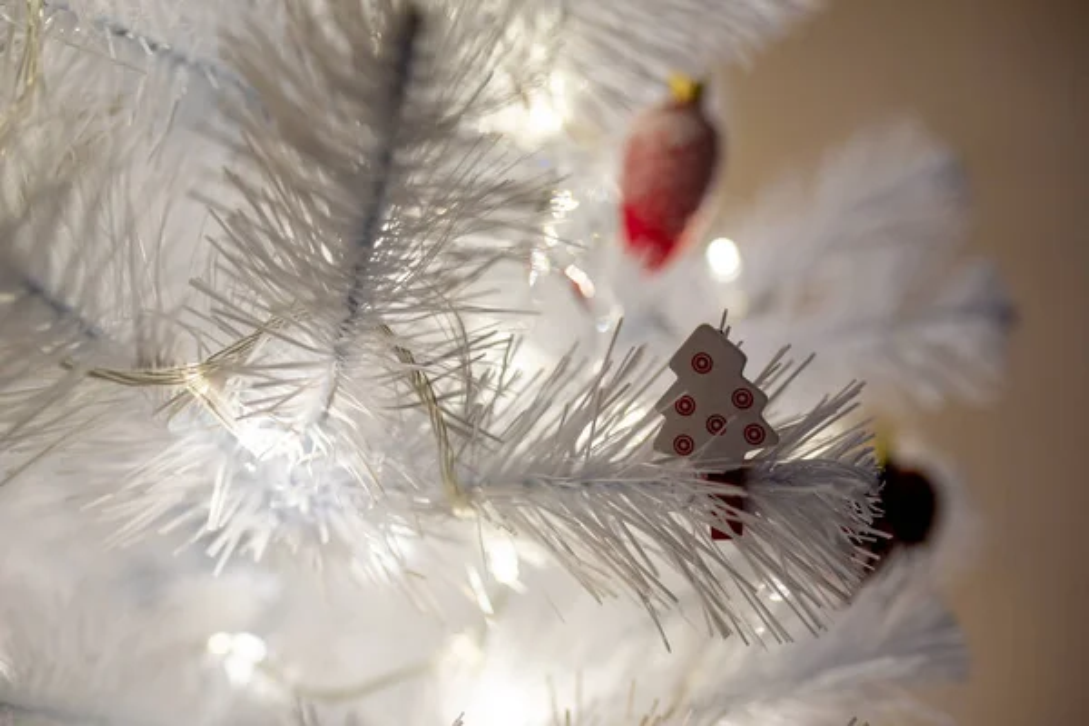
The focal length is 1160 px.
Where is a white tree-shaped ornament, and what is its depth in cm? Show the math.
Location: (712, 403)
Opposite edges: (701, 325), (721, 467)
Size in the image = sqrt((721 - 701)^2 + (467 - 325)^2) = 143 px
Actual size: about 2.8 cm
Depth = focal length * actual size / size in the image = 1160 * 2.8 / 143 = 22.7 cm
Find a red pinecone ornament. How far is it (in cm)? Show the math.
Location: (667, 175)
Opposite edges: (647, 267), (688, 80)
Size in the image = sqrt((688 - 647)^2 + (267 - 80)^2) = 191 px
Actual size: about 6.6 cm
Depth = focal length * actual size / size in the image = 1160 * 6.6 / 191 = 40.1 cm
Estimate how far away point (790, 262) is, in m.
0.370
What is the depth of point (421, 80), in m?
0.188
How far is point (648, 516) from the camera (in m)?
0.222
